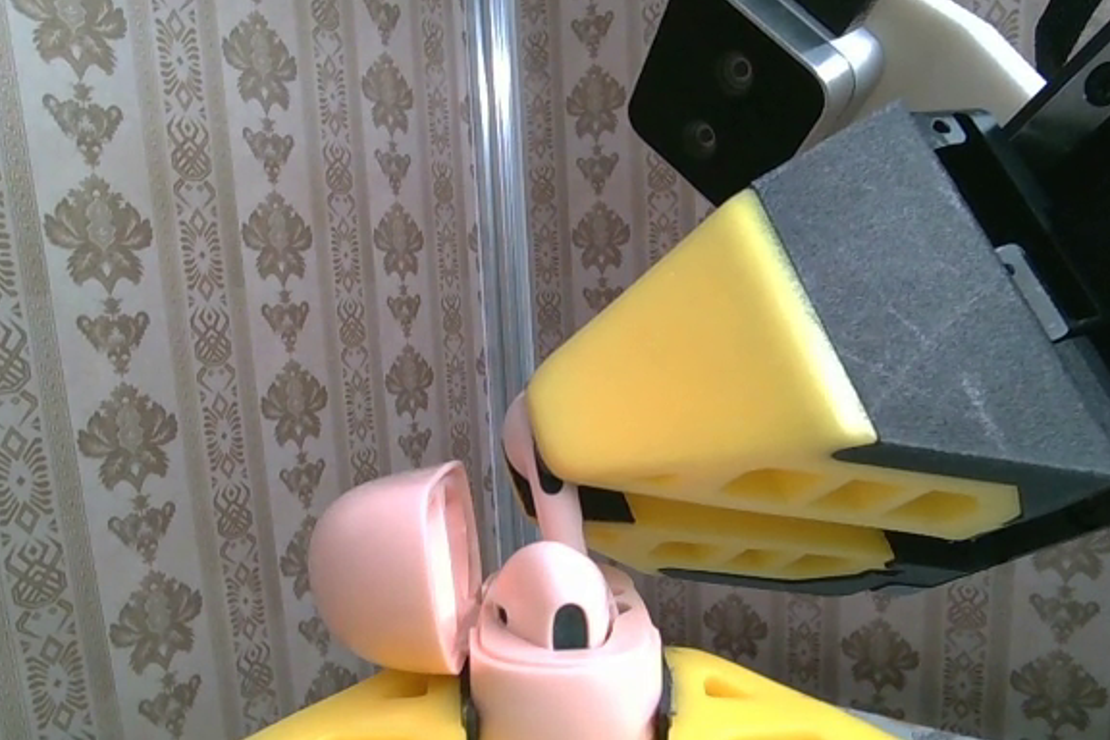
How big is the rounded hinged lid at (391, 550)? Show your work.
True size ≈ 2.0 cm
Edge pixels: (383, 479), (407, 670)
Apparent size = sqrt((407 - 383)^2 + (670 - 479)^2) = 193 px
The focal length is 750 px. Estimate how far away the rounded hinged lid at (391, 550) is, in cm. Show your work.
Depth = focal length * true size / apparent size = 750 * 2.0 / 193 = 7.8 cm
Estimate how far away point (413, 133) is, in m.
0.733
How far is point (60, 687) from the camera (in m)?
0.481
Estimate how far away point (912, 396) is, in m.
0.084
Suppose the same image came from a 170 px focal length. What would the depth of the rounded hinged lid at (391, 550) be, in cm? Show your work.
Depth = focal length * true size / apparent size = 170 * 2.0 / 193 = 1.8 cm
